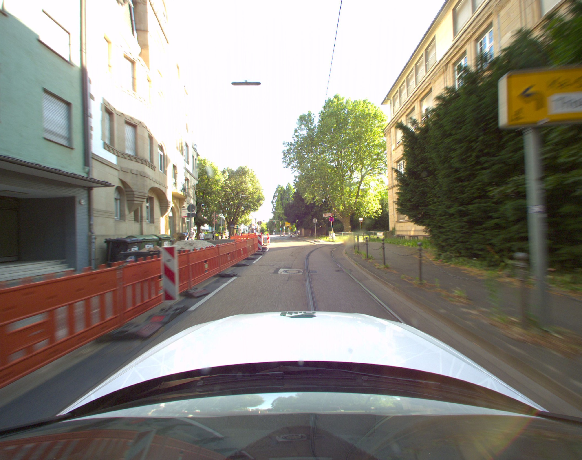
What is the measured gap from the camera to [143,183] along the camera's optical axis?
13027 mm

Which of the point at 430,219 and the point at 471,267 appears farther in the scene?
the point at 430,219

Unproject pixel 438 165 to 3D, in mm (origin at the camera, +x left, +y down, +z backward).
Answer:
(-4645, -2021, -7033)

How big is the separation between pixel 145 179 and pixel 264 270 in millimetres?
10210

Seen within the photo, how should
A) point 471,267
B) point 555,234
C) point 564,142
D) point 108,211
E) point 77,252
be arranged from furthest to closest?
point 108,211 > point 77,252 > point 471,267 > point 555,234 > point 564,142

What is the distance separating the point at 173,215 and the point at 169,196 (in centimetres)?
433

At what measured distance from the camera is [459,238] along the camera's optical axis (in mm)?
6964

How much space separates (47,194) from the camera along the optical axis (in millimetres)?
8274

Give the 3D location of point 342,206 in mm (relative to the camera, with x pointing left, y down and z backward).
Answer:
(-8521, -3918, -38850)

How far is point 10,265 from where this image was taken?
299 inches

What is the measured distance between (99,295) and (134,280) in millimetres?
652

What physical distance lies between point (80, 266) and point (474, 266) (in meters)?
14.7

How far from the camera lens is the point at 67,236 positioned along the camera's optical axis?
8948 mm

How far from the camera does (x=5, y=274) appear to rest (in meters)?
7.03

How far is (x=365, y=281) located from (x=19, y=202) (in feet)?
45.6

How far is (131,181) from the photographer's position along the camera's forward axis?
12.4 m

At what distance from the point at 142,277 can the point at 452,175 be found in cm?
851

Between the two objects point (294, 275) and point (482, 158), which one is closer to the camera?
point (482, 158)

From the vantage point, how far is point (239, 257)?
10484 millimetres

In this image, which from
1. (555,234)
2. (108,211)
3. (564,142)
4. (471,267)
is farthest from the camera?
(108,211)

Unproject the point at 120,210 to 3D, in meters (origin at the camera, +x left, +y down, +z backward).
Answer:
(9.77, -0.99, -12.22)

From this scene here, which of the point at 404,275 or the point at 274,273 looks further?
the point at 274,273

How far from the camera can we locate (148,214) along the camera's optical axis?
15536 mm
